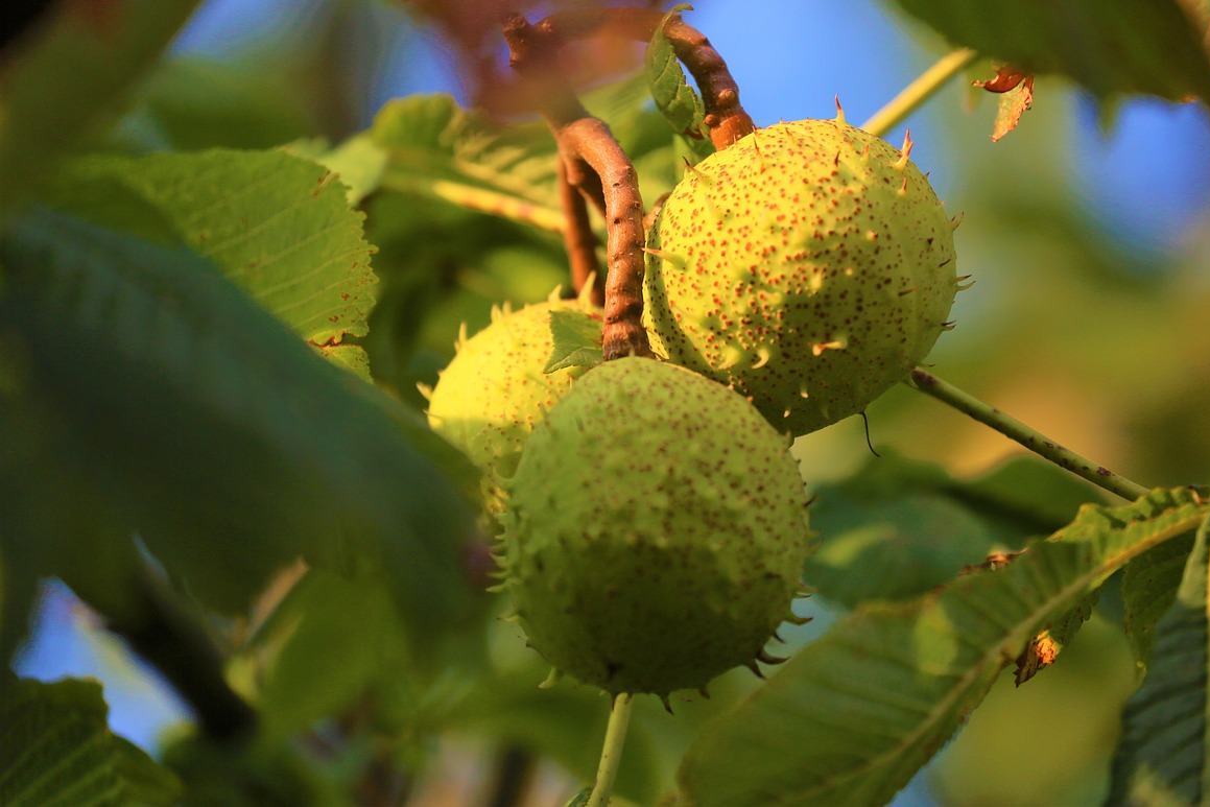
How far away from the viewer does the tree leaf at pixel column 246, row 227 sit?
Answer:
About 33.1 cm
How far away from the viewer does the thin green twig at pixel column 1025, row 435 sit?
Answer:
About 32.0 cm
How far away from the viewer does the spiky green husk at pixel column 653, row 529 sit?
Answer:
About 27.1 cm
